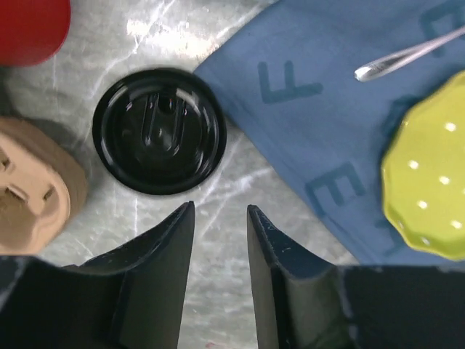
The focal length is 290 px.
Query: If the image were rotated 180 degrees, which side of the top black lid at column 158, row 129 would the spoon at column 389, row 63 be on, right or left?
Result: left
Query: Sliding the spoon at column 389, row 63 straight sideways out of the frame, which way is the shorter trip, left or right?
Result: right
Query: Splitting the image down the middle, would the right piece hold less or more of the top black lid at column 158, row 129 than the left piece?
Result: less
